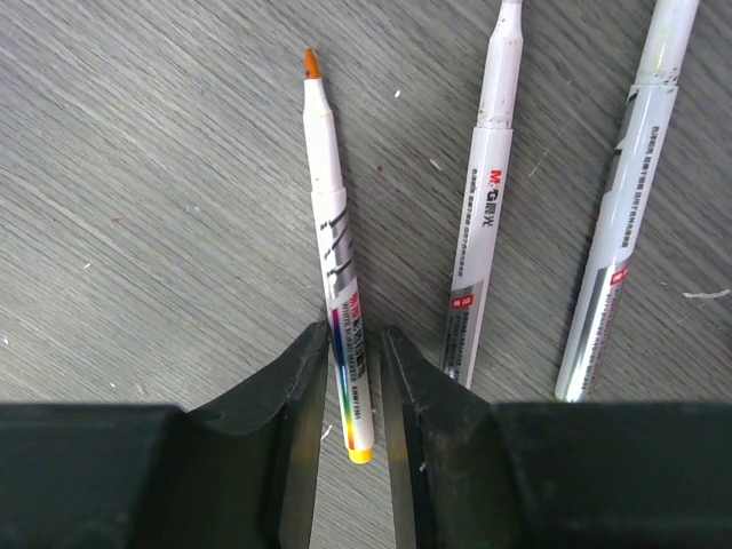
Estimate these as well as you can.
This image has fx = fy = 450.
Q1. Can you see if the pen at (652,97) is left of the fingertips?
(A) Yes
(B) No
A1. B

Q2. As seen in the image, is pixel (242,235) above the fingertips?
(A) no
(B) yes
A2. B

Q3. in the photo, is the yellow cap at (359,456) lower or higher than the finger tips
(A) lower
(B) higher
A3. A

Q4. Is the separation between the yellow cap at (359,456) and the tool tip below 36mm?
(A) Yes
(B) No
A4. B

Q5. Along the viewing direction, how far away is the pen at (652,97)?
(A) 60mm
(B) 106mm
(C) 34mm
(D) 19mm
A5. B

